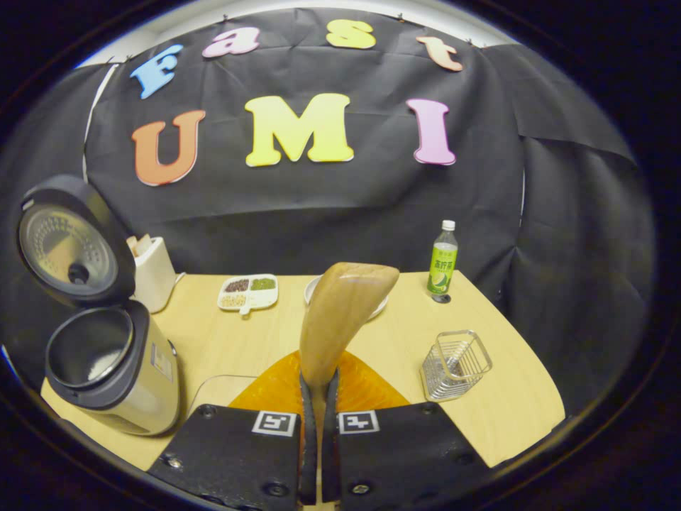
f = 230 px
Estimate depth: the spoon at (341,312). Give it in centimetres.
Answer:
8.8 cm
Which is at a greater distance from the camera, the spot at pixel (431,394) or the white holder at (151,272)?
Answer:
the white holder at (151,272)
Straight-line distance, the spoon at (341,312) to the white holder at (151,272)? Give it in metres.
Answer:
0.554 m
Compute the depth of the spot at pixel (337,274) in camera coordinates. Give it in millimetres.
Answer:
88 mm
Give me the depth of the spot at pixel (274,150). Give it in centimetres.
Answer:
63.4 cm
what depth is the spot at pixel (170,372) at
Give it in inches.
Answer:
8.6 in
